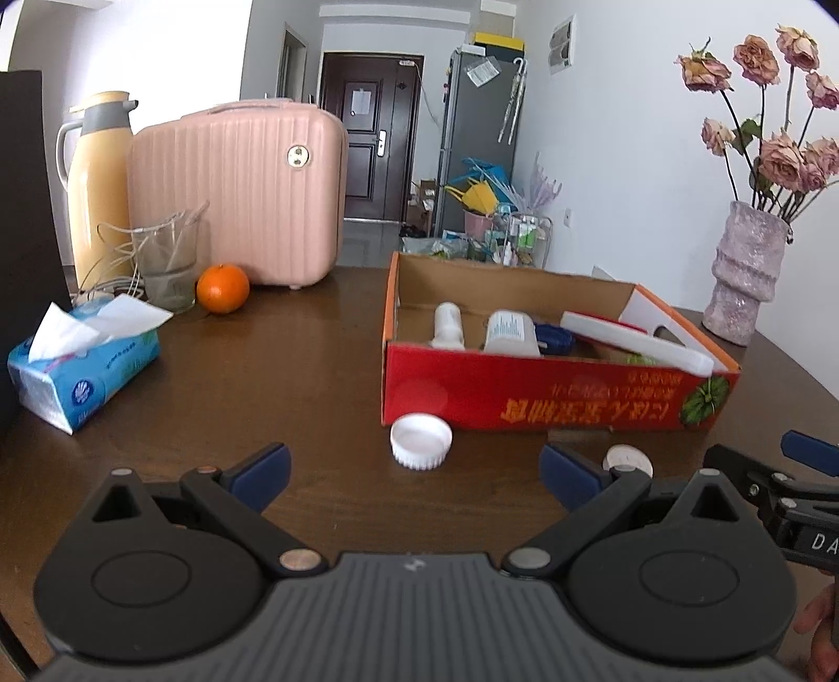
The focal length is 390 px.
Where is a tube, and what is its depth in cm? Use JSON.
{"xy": [511, 331], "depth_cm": 29.2}
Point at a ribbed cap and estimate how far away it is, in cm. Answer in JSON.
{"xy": [420, 439], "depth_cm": 25.6}
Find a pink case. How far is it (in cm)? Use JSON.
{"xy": [236, 193], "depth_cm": 41.6}
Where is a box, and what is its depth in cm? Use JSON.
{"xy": [530, 394], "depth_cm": 26.9}
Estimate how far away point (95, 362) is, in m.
0.238
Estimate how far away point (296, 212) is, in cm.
43.7
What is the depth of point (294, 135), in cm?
38.9
